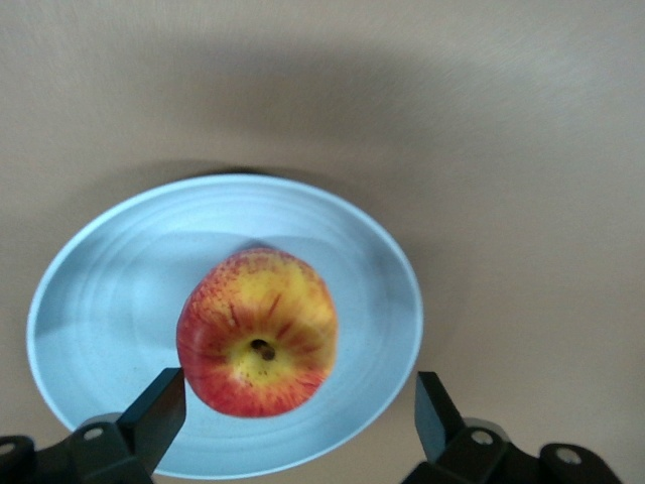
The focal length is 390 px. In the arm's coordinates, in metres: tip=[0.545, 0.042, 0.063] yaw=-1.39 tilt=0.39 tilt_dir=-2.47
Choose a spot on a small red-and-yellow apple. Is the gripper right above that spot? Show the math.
Small red-and-yellow apple: at (258, 325)
Where the gripper would land: (297, 377)
Error right in the picture ≈ -0.015 m
Error up in the picture ≈ 0.028 m
Picture right, in the arm's axes = (cos(yaw), sin(yaw)) = (cos(-1.39), sin(-1.39)) = (0.180, -0.984)
Picture up, in the arm's axes = (-sin(yaw), cos(yaw)) = (0.984, 0.180)
Move = error right × picture right + error up × picture up = -0.015 × (0.180, -0.984) + 0.028 × (0.984, 0.180) = (0.025, 0.020) m
Goal = tip + move = (0.545, 0.042) + (0.025, 0.020) = (0.570, 0.062) m
Distance to move = √(0.025² + 0.020²) = 0.032 m
Lined up (within 0.02 m)? 0.032 ≥ 0.02, so no
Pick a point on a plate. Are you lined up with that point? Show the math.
Plate: at (113, 291)
Where the gripper would land: (297, 377)
Error right in the picture ≈ -0.085 m
Error up in the picture ≈ 0.026 m
Picture right, in the arm's axes = (cos(yaw), sin(yaw)) = (cos(-1.39), sin(-1.39)) = (0.180, -0.984)
Picture up, in the arm's axes = (-sin(yaw), cos(yaw)) = (0.984, 0.180)
Move = error right × picture right + error up × picture up = -0.085 × (0.180, -0.984) + 0.026 × (0.984, 0.180) = (0.010, 0.088) m
Goal = tip + move = (0.545, 0.042) + (0.010, 0.088) = (0.555, 0.130) m
Distance to move = √(0.010² + 0.088²) = 0.089 m
Lined up (within 0.02 m)? 0.089 ≥ 0.02, so no
